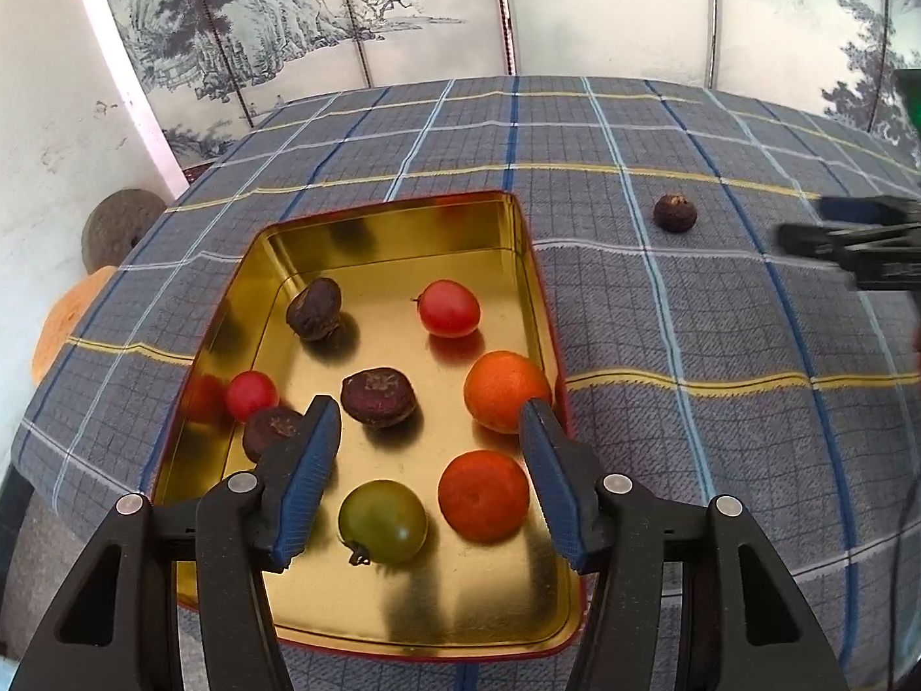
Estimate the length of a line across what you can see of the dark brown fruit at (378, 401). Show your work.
Physical size ~ 3.0 cm
Edge pixels: (367, 369), (387, 427)
Size in the image = sqrt((387 - 367)**2 + (427 - 369)**2) = 61 px
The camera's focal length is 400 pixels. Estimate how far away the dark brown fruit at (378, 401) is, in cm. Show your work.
Distance from the camera = focal length * physical size / size in the image = 400 * 3.0 / 61 = 19.7 cm
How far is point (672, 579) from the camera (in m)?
0.110
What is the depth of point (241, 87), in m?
1.160
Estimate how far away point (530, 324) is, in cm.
22.0
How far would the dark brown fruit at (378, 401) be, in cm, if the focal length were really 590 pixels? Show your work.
Distance from the camera = focal length * physical size / size in the image = 590 * 3.0 / 61 = 29.0 cm
